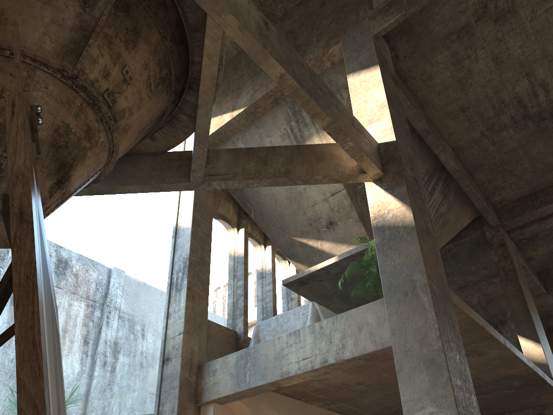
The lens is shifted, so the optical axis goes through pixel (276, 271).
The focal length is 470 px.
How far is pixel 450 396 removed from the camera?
5043 millimetres

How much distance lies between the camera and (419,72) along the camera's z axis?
380 inches

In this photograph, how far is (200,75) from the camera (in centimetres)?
565

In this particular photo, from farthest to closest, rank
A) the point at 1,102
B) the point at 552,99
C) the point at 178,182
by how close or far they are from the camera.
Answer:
the point at 552,99
the point at 178,182
the point at 1,102

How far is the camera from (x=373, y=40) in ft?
27.1

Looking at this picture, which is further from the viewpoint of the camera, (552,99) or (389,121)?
(552,99)

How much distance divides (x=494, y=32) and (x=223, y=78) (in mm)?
5997

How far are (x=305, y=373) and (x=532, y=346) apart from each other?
7362 millimetres

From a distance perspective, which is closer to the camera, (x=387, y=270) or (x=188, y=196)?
(x=387, y=270)

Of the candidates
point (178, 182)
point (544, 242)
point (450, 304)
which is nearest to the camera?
point (450, 304)

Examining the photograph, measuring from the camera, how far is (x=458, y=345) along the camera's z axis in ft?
18.8

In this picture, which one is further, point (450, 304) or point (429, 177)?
point (429, 177)

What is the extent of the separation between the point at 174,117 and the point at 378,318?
3982 millimetres

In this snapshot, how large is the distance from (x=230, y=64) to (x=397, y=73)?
13.8ft

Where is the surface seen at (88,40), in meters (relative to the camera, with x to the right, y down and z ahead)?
(-1.80, -2.21, 4.54)

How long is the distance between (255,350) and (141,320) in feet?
156

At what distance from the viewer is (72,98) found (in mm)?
4477

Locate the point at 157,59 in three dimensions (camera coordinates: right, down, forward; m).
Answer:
(-1.33, -2.37, 5.29)

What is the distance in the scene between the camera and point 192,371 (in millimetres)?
8437

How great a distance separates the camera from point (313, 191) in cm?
1022

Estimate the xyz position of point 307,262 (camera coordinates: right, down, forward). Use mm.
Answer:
(697, -210, 10655)

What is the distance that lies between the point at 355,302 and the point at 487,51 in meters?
5.87

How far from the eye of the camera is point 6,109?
627 mm
